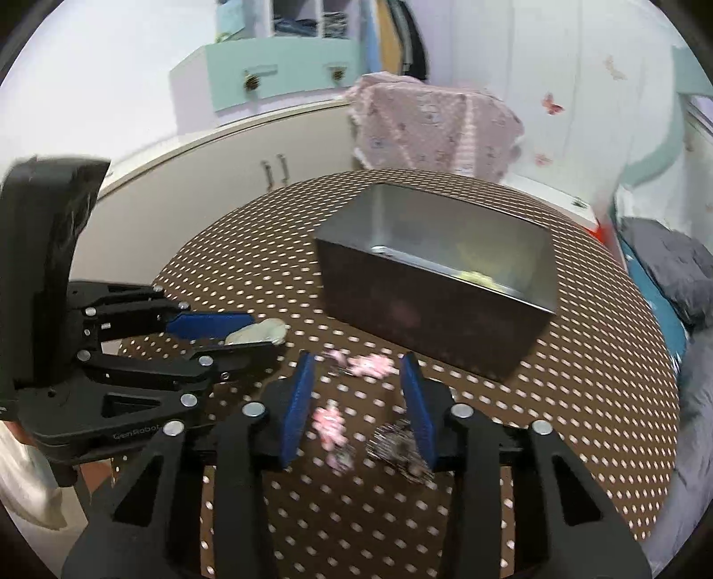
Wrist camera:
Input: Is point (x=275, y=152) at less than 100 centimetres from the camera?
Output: Yes.
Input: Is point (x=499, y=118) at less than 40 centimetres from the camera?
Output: No.
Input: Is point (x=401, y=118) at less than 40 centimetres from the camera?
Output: No.
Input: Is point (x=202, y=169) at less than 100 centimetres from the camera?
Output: Yes.
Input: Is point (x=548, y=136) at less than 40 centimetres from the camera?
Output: No.
